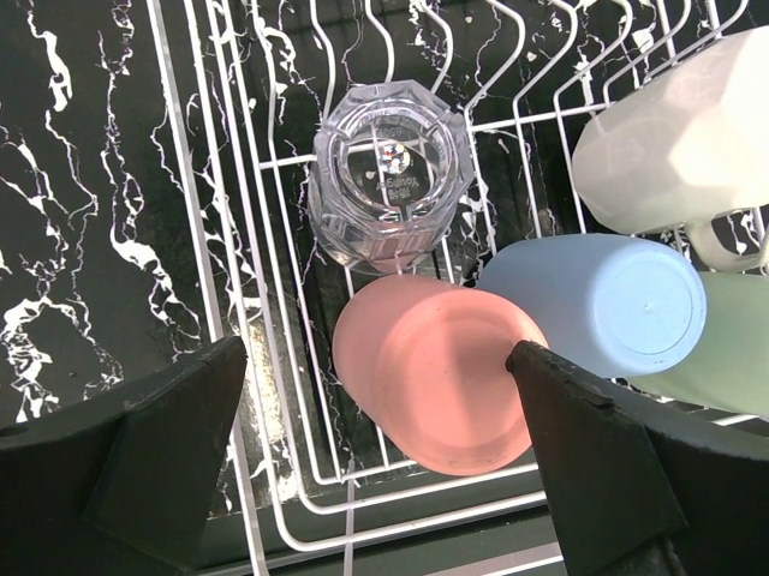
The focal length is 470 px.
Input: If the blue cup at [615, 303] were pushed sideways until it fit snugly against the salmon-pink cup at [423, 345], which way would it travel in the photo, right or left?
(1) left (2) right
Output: (1) left
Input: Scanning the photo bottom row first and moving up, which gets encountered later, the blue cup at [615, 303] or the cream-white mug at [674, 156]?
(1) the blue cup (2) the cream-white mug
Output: (2) the cream-white mug
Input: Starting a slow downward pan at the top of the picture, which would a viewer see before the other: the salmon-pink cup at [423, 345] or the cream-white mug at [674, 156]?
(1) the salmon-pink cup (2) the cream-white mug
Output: (2) the cream-white mug
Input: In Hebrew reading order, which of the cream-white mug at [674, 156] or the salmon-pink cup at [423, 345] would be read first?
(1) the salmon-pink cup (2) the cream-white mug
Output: (2) the cream-white mug
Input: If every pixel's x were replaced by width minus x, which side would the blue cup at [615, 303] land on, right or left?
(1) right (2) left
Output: (2) left
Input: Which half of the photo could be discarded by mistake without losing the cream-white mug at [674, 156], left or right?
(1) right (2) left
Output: (2) left
